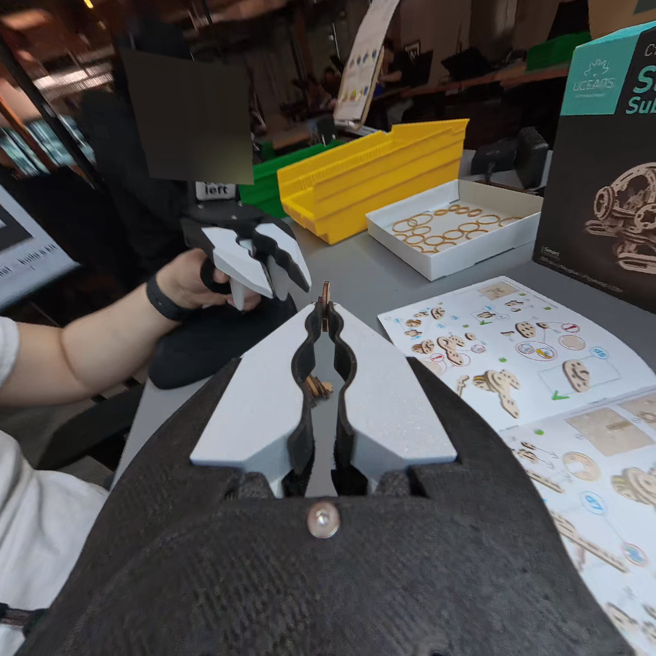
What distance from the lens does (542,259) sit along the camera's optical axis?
289 mm

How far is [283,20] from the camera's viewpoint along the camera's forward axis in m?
4.59

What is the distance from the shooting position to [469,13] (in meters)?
4.97

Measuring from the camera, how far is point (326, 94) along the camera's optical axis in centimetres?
461.8

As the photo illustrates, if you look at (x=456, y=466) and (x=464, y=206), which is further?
(x=464, y=206)

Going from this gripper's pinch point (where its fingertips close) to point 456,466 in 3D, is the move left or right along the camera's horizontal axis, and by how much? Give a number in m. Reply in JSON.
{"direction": "right", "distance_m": 0.031}

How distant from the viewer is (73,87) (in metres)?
3.90

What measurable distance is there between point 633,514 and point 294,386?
0.18m

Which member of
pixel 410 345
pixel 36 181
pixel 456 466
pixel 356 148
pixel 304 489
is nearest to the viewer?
pixel 456 466

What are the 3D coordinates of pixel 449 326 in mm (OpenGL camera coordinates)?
(112, 1, -254)

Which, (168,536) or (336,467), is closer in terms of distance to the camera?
(168,536)

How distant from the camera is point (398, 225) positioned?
1.494 feet

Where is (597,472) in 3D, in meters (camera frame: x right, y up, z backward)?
(0.143, -0.077, -0.146)

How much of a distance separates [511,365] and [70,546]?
40.2cm

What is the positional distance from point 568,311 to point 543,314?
1.7cm

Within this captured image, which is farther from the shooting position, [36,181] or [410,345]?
[36,181]

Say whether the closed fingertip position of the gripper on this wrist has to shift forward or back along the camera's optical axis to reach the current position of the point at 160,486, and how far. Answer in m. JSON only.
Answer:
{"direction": "back", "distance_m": 0.094}

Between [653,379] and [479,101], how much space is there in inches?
99.49

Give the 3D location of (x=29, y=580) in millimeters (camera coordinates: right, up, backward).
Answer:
(-231, -195, -213)

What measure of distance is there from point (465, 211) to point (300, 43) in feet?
21.26

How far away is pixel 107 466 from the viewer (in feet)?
1.61

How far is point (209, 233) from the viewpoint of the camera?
0.23 metres

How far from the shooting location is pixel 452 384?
20.3cm

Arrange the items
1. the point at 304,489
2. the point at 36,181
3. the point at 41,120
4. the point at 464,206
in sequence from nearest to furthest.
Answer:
the point at 304,489 → the point at 464,206 → the point at 36,181 → the point at 41,120

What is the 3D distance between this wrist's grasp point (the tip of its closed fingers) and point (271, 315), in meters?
0.18

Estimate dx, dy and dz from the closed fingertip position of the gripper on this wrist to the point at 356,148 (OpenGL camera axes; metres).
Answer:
(0.063, 0.366, -0.428)

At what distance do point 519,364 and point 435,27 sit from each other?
23.637 ft
